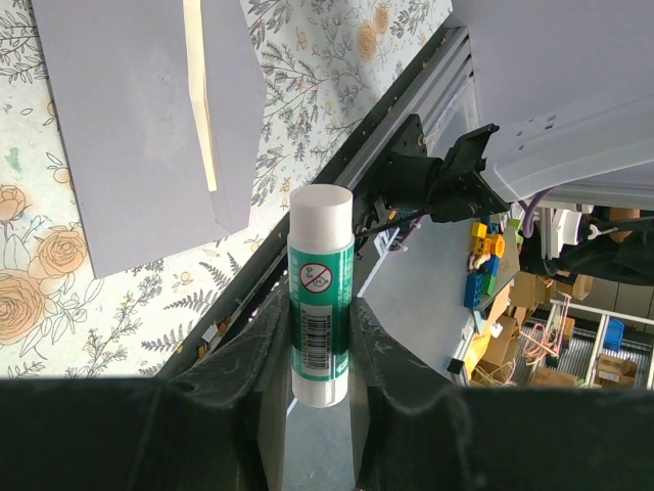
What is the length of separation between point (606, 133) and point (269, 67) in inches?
10.60

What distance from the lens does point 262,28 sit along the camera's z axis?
0.35 m

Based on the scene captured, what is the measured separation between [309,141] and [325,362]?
1.036 feet

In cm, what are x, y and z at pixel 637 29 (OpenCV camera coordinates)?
(40.1, -27.9, 56.6)

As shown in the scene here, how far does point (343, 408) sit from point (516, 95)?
559 mm

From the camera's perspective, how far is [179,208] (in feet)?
1.04

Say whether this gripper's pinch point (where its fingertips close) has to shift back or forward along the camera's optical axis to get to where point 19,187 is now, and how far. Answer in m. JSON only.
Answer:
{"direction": "forward", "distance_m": 0.086}

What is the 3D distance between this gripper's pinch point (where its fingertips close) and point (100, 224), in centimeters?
18.8

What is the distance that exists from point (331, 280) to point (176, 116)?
228mm

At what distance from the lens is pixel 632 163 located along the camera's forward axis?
1.114 ft

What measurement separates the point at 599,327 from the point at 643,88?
14.002 ft

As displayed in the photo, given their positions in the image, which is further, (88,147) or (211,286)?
(211,286)

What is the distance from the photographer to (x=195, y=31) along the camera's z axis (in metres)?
0.30

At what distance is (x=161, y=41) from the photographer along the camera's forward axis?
0.28 metres

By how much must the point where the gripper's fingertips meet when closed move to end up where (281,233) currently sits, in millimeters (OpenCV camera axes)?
(-40, -31, 265)

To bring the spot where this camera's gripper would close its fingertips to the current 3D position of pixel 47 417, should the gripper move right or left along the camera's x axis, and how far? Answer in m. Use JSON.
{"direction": "left", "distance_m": 0.018}

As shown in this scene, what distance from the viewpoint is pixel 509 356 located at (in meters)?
3.35

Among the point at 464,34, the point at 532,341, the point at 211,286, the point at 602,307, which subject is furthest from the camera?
the point at 602,307

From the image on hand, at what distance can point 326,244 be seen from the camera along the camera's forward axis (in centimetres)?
11.9

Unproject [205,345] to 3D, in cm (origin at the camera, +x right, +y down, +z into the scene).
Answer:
(-10.1, 8.3, 36.4)

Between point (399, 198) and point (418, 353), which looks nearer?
point (399, 198)

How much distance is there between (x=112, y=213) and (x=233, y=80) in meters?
0.14

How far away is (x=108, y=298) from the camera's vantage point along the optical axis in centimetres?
28.4

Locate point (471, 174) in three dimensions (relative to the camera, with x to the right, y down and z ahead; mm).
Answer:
(140, -69, 426)

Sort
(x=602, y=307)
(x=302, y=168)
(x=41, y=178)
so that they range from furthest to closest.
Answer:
(x=602, y=307), (x=302, y=168), (x=41, y=178)

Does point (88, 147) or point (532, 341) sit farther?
point (532, 341)

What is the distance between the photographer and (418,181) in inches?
19.26
